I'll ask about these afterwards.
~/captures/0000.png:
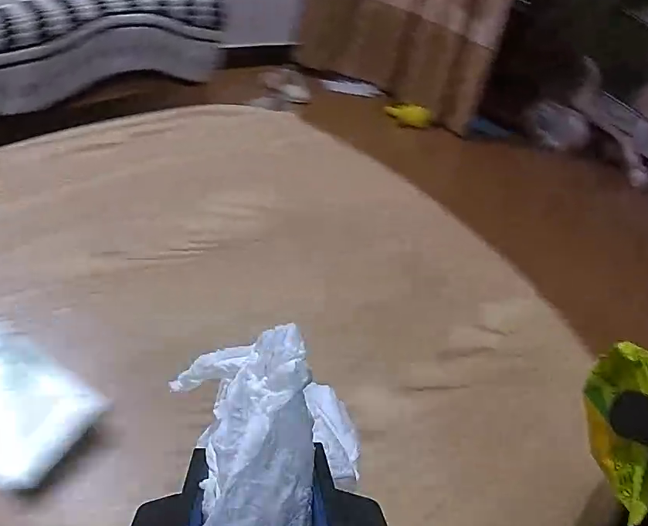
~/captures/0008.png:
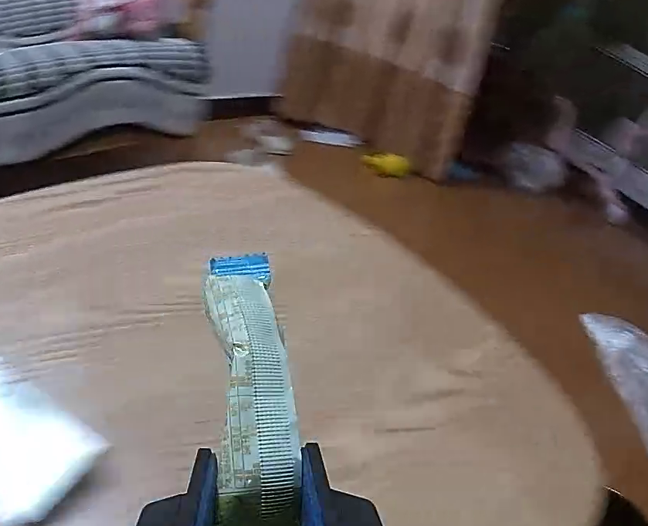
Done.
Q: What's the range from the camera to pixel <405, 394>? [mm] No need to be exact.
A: about 296 millimetres
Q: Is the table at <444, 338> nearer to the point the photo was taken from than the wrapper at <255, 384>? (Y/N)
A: N
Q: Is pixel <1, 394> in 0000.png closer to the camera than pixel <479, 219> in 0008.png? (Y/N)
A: Y
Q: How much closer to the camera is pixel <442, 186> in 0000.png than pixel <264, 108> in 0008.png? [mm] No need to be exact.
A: 760 millimetres
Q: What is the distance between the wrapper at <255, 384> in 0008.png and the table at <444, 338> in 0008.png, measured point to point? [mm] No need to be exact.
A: about 266 millimetres
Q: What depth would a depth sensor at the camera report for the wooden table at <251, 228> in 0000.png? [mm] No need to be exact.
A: about 332 millimetres
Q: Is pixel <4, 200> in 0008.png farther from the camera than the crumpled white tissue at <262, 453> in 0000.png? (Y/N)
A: Y
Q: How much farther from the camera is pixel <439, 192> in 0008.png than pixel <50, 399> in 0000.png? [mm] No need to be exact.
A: 1735 millimetres
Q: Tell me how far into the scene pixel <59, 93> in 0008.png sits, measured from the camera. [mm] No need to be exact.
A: about 803 millimetres
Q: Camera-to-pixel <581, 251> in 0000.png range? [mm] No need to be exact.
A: about 1440 millimetres
